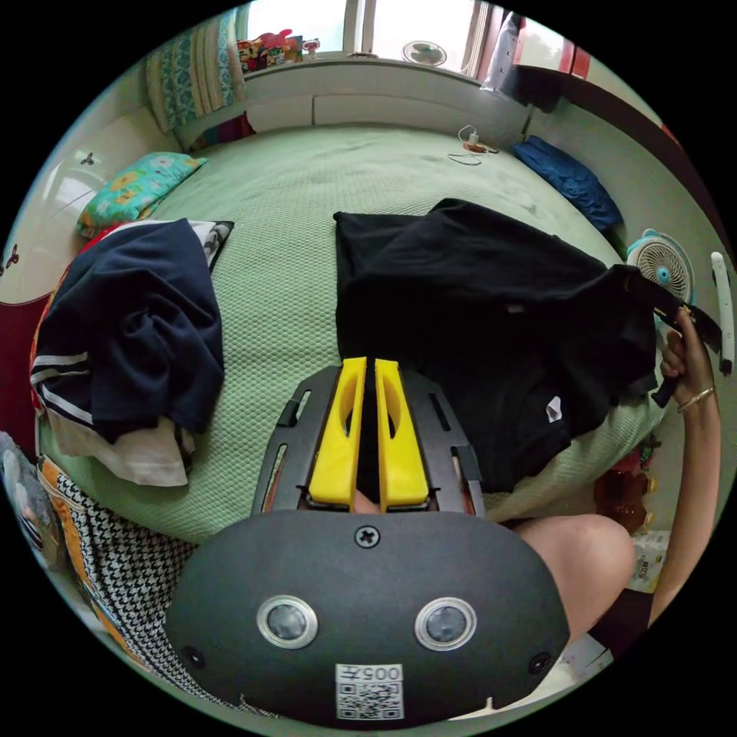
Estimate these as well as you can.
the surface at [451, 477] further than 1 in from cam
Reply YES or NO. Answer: YES
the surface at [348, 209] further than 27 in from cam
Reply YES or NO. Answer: NO
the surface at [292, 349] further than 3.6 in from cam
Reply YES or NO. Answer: YES
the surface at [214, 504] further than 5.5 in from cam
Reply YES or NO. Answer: YES
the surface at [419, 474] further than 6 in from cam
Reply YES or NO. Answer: NO
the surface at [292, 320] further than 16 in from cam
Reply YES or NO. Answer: NO
